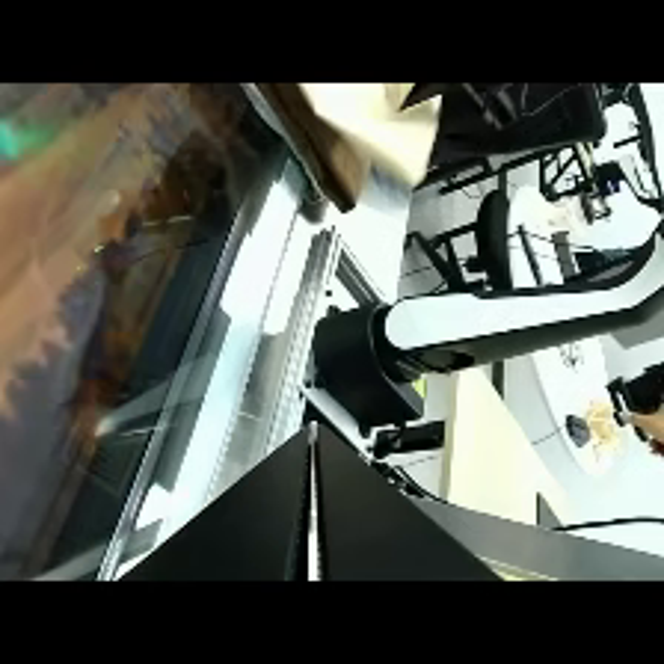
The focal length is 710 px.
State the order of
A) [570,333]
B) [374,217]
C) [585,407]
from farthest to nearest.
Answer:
[585,407] → [374,217] → [570,333]

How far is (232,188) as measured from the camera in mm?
726

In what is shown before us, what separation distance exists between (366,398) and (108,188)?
13.21 inches

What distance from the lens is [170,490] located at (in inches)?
22.14

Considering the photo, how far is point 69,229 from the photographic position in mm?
531

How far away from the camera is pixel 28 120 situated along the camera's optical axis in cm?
51.6

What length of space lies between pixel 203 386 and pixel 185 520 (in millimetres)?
118

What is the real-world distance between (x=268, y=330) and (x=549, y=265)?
1.218 meters

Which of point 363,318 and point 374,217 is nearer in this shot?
point 363,318

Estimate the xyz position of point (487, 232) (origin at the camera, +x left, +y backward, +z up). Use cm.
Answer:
(-65.2, -260.9, 40.6)

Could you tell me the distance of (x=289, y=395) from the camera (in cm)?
70.2

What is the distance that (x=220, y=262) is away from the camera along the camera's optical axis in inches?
26.87

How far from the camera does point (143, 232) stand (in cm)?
60.0

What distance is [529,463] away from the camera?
3.946 ft

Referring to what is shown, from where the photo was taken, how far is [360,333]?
71.5 cm

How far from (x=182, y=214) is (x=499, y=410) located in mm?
671

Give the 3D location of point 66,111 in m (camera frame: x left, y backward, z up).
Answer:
(0.188, -0.551, 0.180)

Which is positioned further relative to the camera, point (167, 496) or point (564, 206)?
point (564, 206)

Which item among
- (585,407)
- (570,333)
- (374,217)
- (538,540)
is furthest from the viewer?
(585,407)

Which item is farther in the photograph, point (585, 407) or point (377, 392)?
point (585, 407)

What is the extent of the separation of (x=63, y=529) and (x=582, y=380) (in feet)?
5.421

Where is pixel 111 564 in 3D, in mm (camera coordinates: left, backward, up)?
(141, -506, -158)

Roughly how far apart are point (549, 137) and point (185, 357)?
1.132m
